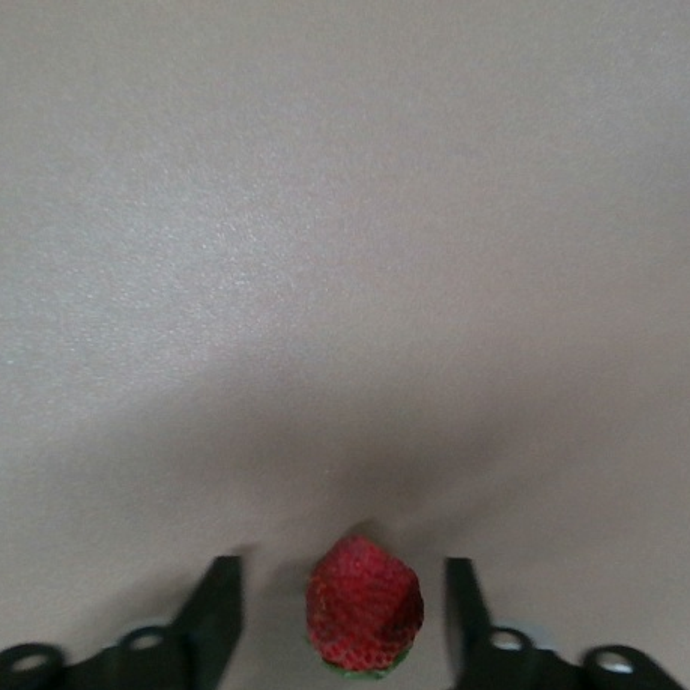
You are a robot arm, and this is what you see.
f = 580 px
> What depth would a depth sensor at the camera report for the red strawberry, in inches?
5.7 in
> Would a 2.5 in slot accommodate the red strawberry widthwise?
yep
